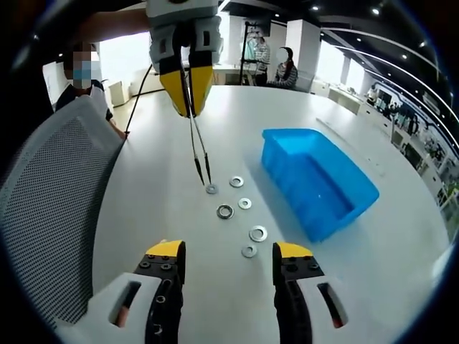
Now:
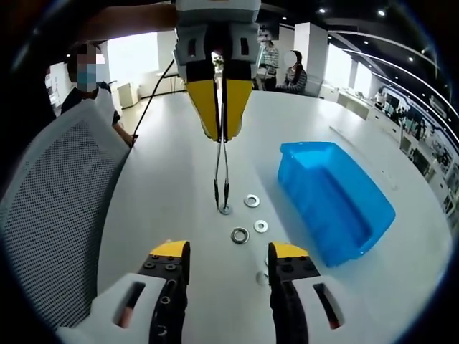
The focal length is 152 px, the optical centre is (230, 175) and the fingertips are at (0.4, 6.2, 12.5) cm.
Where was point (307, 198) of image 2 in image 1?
[289, 180]
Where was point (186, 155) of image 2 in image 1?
[174, 147]
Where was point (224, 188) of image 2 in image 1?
[205, 163]
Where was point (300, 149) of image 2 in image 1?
[283, 135]
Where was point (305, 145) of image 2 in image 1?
[288, 132]
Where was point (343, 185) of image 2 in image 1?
[326, 169]
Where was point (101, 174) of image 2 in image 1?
[96, 167]
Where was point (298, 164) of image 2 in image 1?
[281, 149]
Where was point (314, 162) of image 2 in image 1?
[298, 148]
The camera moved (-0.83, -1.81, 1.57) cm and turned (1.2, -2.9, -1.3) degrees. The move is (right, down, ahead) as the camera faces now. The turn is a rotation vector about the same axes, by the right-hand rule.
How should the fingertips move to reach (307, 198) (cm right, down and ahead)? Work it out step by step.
Match in image 1: (289, 180)
Lens distortion: too large to triangulate
Depth: about 15.5 cm
Right of the camera: about 8.7 cm
Down from the camera: about 2.7 cm
Offset = (right, down, depth) - fingertips = (8.7, 2.7, 15.5) - (0.4, 6.2, 12.5) = (8.3, -3.5, 3.0) cm
If I closed now, would that point be between the fingertips? no
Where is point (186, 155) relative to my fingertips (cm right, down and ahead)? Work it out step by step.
Match in image 1: (174, 147)
Lens distortion: small
Corrected for the turn = (174, 147) rotated by (-1.2, 2.9, 1.3) degrees = (183, 150)
Shift in y = 150 - 155 = -5 px, too small to triangulate
Depth: about 25.6 cm
Right of the camera: about -7.8 cm
Down from the camera: about -3.4 cm
Offset = (right, down, depth) - fingertips = (-7.8, -3.4, 25.6) - (0.4, 6.2, 12.5) = (-8.2, -9.6, 13.1) cm
If I closed now, would that point be between the fingertips? no
